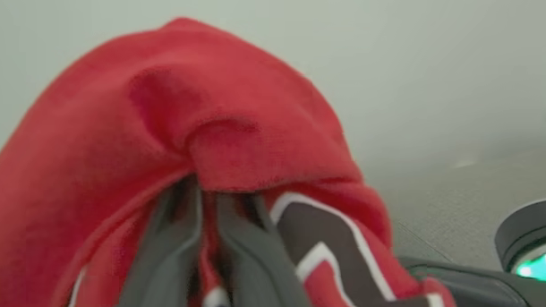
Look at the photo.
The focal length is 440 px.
Query: please estimate depth for the spot at pixel [498, 104]
[a] 69.3 centimetres
[b] 189.3 centimetres
[c] 41.9 centimetres
[d] 114.5 centimetres
Result: d
Query: the spot at pixel [494, 117] further from lens than the spot at pixel [114, 14]
[a] Yes
[b] No
Result: a
Query: Is the spot at pixel [23, 0] nearer the camera than the spot at pixel [535, 224], or is it the reverse?
[a] the spot at pixel [23, 0]
[b] the spot at pixel [535, 224]
Result: b
Query: depth of the spot at pixel [379, 26]
[a] 83.2 centimetres
[b] 52.6 centimetres
Result: a
Query: How much distance separates the camera from the spot at pixel [482, 123]?
[a] 206.8 centimetres
[b] 115.0 centimetres
Result: b
Query: How far apart are the spot at pixel [498, 104] and the spot at pixel [535, 224] in real space, point to point?
[a] 74.2 centimetres
[b] 150.1 centimetres
[c] 105.5 centimetres
[d] 213.4 centimetres
Result: c
